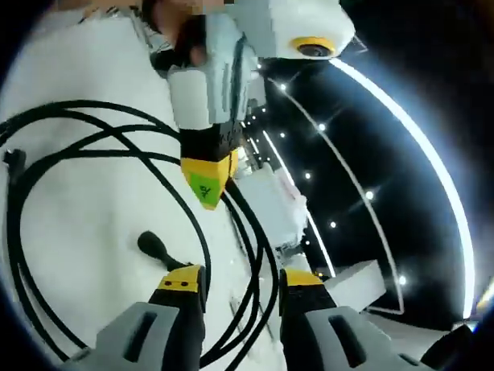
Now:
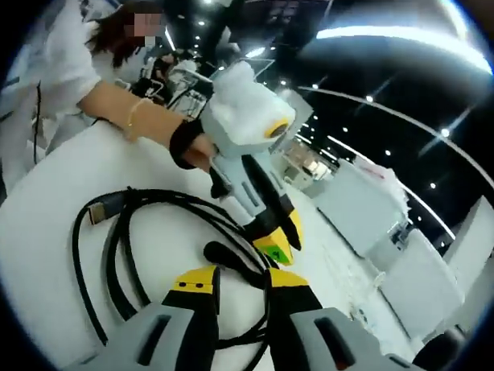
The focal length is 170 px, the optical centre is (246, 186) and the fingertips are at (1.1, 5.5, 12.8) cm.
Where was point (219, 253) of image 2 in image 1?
[152, 244]
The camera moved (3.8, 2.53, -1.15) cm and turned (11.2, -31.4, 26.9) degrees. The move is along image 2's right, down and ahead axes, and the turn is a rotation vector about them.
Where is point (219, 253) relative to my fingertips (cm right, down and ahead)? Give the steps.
In image 1: (152, 244)
Lens distortion: too large to triangulate
Depth by eye: about 14.0 cm
Right of the camera: about -2.4 cm
Down from the camera: about 5.9 cm
From the fingertips = (right, down, depth) - fingertips = (-2.4, 5.9, 14.0) - (1.1, 5.5, 12.8) = (-3.5, 0.4, 1.2) cm
Between the fingers? maybe
